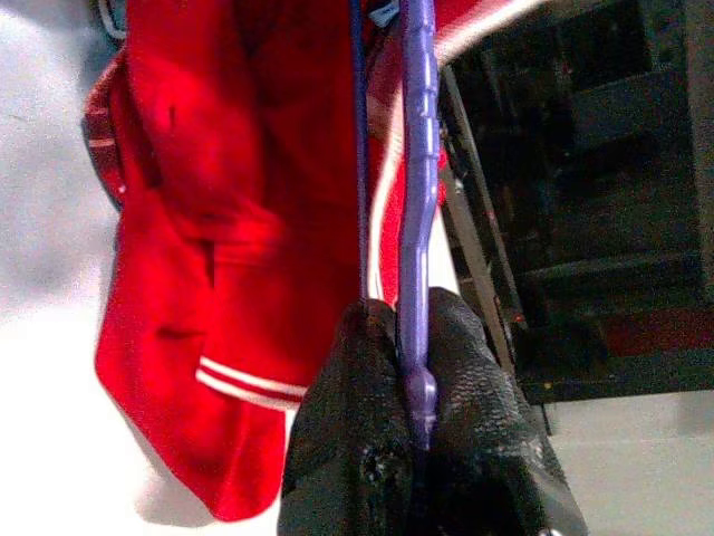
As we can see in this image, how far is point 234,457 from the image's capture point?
171mm

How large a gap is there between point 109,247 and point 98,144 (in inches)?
1.47

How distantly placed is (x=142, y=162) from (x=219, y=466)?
11.5cm

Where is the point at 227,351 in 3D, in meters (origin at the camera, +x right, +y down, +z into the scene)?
(-0.049, 0.033, 0.167)

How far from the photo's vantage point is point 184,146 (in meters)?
0.15

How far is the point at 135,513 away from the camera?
0.15 meters

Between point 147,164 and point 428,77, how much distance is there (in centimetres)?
12.8

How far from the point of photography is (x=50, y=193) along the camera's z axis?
143 mm

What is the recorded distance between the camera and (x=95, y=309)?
14.8 cm

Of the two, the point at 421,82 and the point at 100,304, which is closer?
the point at 421,82

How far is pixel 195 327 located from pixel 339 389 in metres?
0.12

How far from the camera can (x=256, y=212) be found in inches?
6.45

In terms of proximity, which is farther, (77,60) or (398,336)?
(77,60)

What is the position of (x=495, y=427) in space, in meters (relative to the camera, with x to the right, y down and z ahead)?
(0.017, 0.021, 0.057)

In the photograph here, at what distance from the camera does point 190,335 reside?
6.48 inches

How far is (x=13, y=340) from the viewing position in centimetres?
12.7

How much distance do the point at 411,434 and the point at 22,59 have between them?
0.551ft

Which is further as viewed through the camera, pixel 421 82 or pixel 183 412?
pixel 183 412

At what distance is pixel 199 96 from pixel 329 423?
13.2 cm

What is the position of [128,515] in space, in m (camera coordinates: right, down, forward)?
(-0.075, 0.081, 0.145)

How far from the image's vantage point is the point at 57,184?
14.5cm
